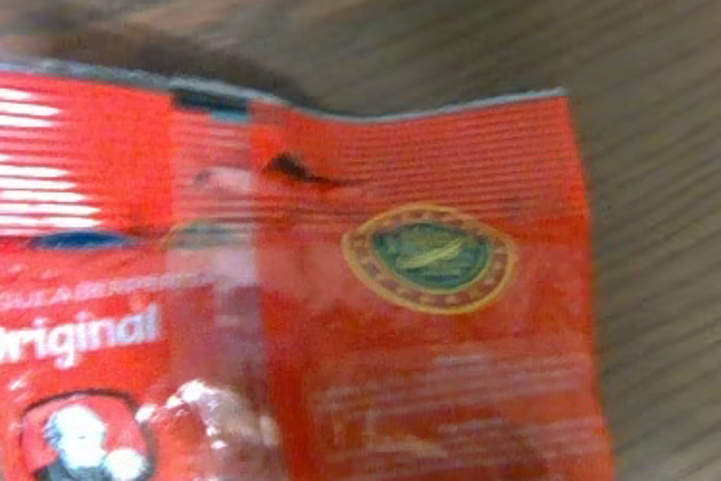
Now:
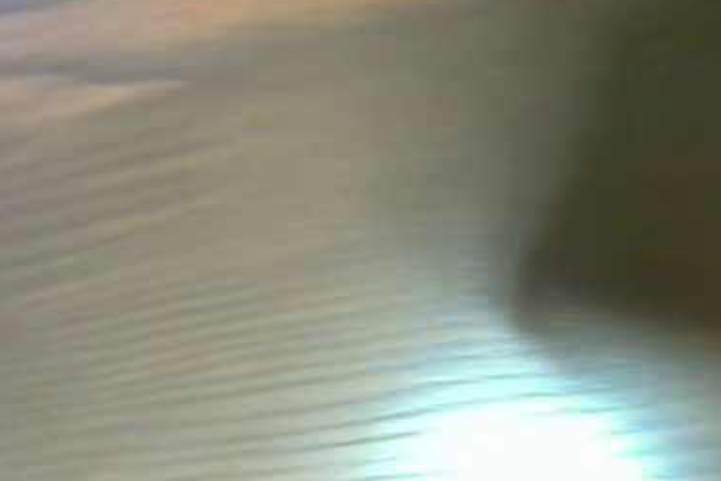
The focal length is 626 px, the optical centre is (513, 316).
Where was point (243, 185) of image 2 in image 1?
out of view
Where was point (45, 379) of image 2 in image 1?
out of view
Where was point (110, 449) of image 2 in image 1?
out of view
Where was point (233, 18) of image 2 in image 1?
out of view
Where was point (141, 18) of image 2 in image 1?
out of view
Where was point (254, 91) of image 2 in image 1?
out of view
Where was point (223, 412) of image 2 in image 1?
out of view
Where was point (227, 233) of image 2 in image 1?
out of view
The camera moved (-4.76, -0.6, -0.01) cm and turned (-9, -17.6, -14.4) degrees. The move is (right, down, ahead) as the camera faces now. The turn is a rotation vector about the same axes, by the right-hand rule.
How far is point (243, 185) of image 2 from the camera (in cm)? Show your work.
Match in image 1: out of view, so can't triangulate
Estimated depth: about 15.5 cm
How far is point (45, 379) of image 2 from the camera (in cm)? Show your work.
Match in image 1: out of view, so can't triangulate
Estimated depth: about 17.8 cm
